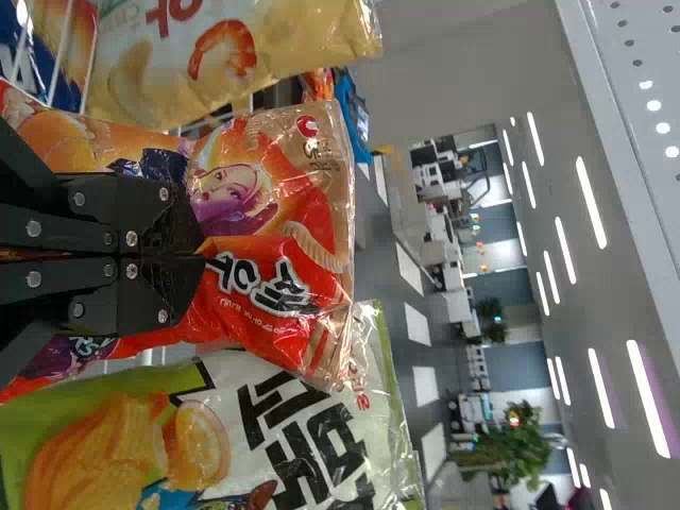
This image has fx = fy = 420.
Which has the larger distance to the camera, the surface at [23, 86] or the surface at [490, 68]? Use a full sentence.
Of the surface at [23, 86] and the surface at [490, 68], the one sitting further away is the surface at [490, 68].
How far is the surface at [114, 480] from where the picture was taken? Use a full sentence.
The surface at [114, 480] lies at roughly 8.3 inches from the camera.
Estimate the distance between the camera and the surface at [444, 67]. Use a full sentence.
From the lens, the surface at [444, 67] is about 68.7 inches away.
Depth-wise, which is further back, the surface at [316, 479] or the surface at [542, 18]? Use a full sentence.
In terms of distance to the camera, between the surface at [316, 479] and the surface at [542, 18] the larger belongs to the surface at [542, 18].
